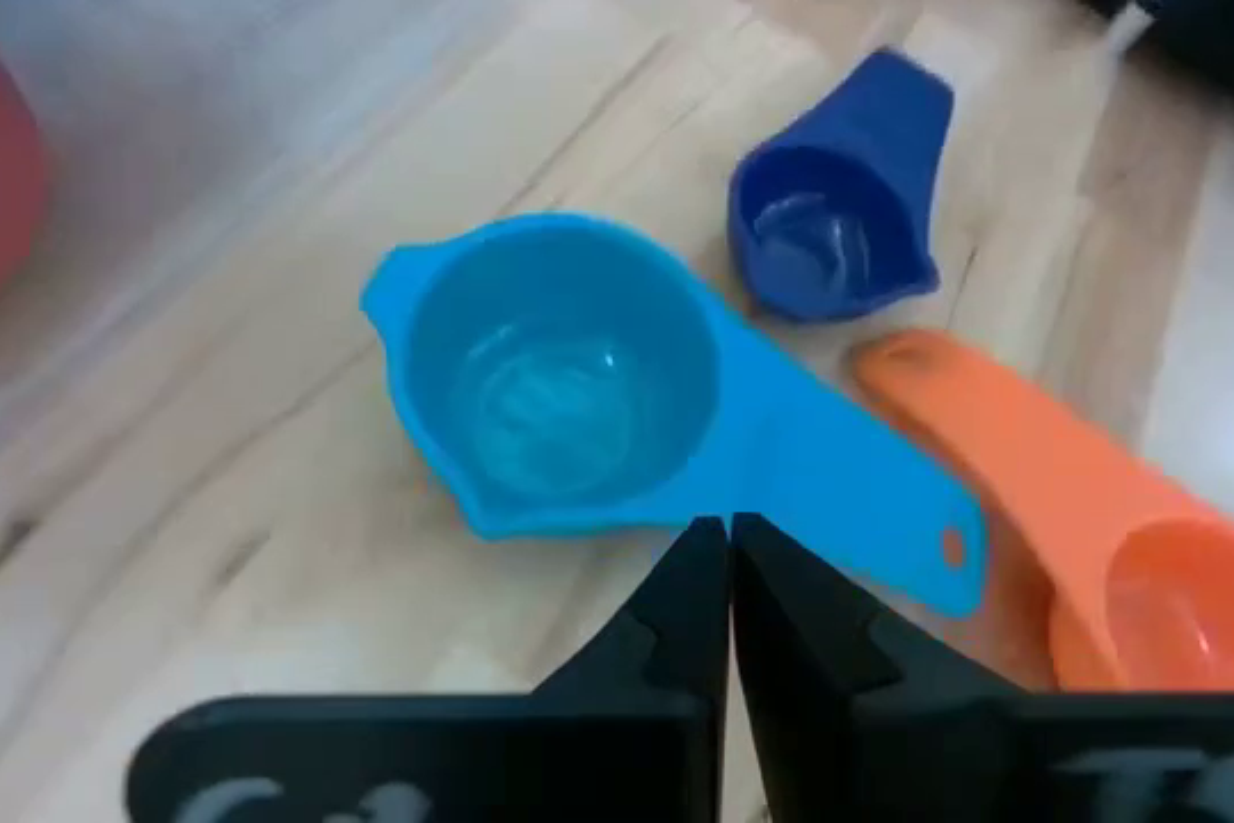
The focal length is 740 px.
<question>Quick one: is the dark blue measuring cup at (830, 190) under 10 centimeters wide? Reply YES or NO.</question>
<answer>YES</answer>
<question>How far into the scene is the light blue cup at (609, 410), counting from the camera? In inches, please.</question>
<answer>About 6.7 inches.</answer>
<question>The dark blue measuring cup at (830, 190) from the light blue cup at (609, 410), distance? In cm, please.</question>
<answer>8.3 centimeters or so.</answer>
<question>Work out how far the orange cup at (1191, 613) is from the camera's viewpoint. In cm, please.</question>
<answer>Close to 17.2 centimeters.</answer>
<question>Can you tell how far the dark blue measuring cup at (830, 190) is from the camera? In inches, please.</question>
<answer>The camera is 7.5 inches from the dark blue measuring cup at (830, 190).</answer>
